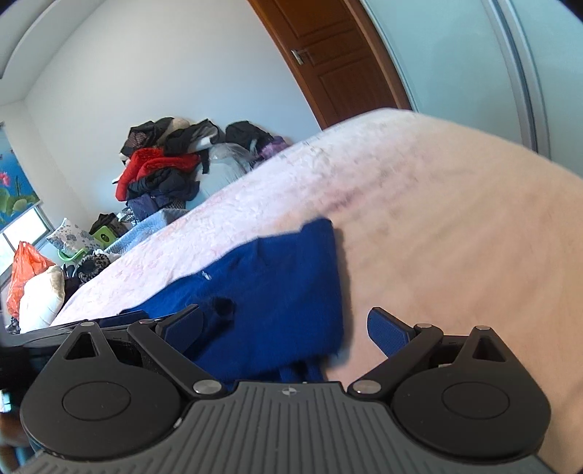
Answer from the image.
- The point at (363, 348) from the point at (390, 198), distance? (in millimetres) No need to be exact.
= 175
- The point at (161, 295) from the point at (117, 103), distance? (in millimetres) No need to be exact.
= 2565
- The point at (293, 414) from the point at (327, 296), distance? (in millimetres) No need to be exact.
= 158
- Between the point at (161, 295) and the point at (390, 198), what's closest to the camera?
= point at (390, 198)
